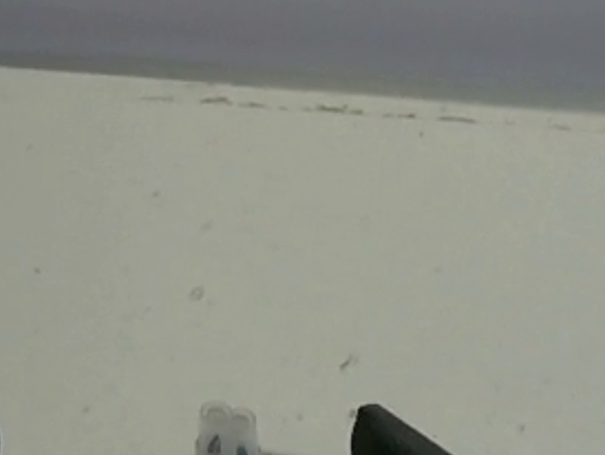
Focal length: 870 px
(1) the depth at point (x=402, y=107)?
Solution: 52.2cm
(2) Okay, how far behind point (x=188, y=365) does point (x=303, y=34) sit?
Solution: 14.6cm
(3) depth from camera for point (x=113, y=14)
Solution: 60.1cm
